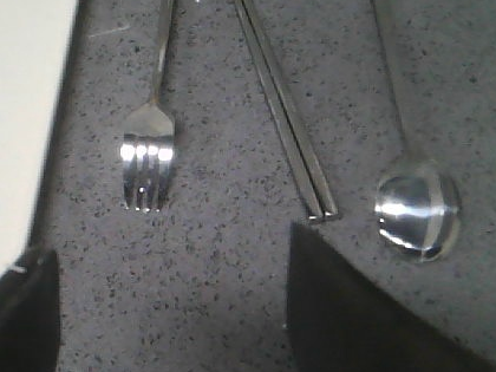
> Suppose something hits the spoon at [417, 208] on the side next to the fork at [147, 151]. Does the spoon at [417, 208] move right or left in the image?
right
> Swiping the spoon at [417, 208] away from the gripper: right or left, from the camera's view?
right
